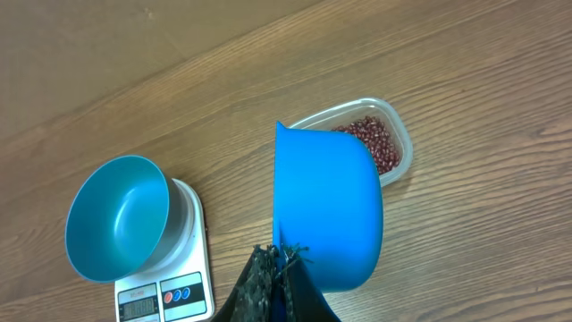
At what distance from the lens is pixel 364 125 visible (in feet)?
1.296

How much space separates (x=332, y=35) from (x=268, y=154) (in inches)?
9.72

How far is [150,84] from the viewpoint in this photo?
1.995 feet

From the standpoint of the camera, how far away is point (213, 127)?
0.520 meters

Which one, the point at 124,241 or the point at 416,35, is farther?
the point at 416,35

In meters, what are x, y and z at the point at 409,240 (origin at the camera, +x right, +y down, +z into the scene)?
(0.161, 0.103, 0.367)

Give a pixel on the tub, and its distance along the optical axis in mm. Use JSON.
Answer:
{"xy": [403, 142], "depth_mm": 344}

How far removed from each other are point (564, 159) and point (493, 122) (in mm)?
86

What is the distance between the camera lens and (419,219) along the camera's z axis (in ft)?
1.222

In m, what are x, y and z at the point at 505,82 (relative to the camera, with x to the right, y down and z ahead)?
(0.311, -0.107, 0.402)

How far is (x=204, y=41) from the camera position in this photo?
1.900 feet

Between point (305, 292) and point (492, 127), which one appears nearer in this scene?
point (305, 292)

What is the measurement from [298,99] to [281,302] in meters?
0.439

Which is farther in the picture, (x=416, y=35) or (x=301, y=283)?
(x=416, y=35)

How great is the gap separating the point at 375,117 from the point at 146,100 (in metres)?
0.460

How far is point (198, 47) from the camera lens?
58.9 cm

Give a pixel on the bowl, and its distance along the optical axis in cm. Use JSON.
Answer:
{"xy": [117, 219], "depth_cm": 45.2}

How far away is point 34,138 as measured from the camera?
0.656 metres

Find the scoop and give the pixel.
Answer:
(326, 215)

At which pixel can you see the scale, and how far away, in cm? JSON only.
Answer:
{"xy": [183, 286], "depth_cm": 40.9}

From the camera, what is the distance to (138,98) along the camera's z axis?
1.975 feet
